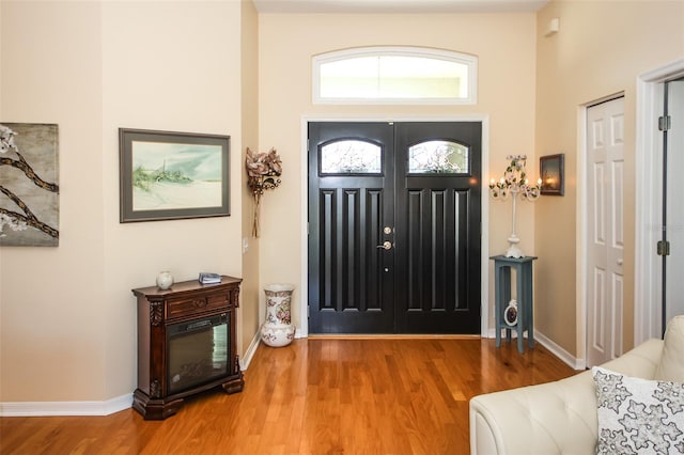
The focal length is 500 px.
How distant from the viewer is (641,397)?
5.52ft

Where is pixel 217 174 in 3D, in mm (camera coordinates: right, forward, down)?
(-937, 3785, -398)

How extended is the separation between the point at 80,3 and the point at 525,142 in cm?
384

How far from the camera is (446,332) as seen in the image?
4938 millimetres

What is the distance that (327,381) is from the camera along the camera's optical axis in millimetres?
3764

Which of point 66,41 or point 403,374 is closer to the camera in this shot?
point 66,41

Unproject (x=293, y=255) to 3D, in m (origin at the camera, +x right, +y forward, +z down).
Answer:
(-0.47, 4.88, 0.28)

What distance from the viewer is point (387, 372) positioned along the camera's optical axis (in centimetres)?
396

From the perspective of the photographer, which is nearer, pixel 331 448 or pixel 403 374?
pixel 331 448

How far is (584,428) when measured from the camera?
176 centimetres

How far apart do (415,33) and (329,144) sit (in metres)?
1.33

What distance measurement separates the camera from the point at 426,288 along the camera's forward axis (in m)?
4.91

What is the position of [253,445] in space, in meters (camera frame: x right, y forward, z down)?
(-0.49, 2.79, 1.21)

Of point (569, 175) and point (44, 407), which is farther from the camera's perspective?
point (569, 175)

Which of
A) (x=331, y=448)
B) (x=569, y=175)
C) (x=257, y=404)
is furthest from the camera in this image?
(x=569, y=175)

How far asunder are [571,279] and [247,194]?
279 centimetres

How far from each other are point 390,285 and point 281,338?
3.83ft

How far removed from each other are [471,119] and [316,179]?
160 cm

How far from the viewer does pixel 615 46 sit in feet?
11.4

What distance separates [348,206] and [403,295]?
102 cm

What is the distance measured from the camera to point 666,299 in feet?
10.4

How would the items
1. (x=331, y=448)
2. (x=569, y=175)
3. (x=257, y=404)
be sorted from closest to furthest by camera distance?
(x=331, y=448) → (x=257, y=404) → (x=569, y=175)

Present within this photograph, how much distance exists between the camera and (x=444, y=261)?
4.89 m
